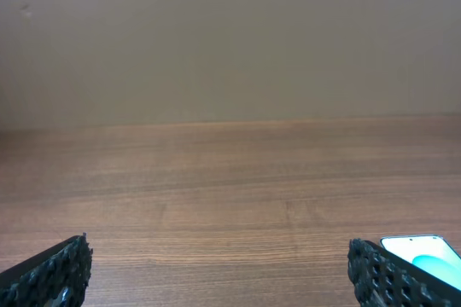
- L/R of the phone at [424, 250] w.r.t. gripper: right
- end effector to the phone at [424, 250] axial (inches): 5.7
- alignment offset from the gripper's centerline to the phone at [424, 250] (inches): 8.3 to the right, 5.7 down
